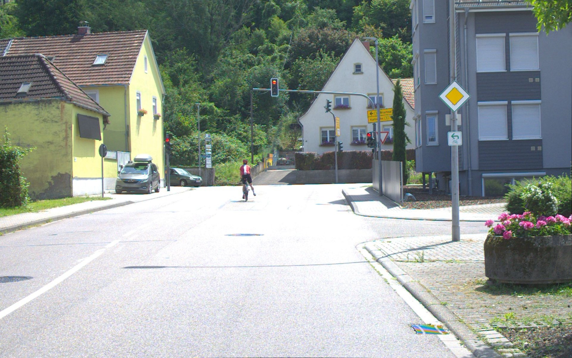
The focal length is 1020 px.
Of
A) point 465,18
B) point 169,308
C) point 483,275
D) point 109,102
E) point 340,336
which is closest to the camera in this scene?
point 340,336

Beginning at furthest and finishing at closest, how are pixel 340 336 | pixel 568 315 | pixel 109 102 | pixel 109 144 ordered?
pixel 109 102
pixel 109 144
pixel 568 315
pixel 340 336

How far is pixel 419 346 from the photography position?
855 cm

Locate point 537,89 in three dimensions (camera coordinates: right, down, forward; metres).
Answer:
(9.79, -3.28, 39.38)

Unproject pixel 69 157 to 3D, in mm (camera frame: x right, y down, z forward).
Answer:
(-10185, -862, 48459)

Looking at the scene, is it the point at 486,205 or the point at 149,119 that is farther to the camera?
the point at 149,119

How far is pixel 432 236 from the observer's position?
21.4 meters

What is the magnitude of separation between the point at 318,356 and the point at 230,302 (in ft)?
10.9

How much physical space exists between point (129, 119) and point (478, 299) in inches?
1967

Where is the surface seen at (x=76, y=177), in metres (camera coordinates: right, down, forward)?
(-9.86, 0.09, 48.38)

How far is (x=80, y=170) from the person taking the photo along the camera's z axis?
48306mm

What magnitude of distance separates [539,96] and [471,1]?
450cm

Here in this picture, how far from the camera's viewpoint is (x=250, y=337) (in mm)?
8918

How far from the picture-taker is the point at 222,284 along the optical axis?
13044mm

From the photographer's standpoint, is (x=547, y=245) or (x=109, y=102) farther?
(x=109, y=102)

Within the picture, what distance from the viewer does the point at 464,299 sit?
432 inches

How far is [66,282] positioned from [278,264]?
333cm

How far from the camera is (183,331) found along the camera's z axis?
929cm

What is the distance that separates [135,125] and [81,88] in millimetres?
8263

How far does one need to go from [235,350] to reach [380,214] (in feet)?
73.3

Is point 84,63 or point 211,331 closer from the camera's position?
point 211,331

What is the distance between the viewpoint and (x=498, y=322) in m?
9.33

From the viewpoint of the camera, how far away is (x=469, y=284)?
1223 centimetres
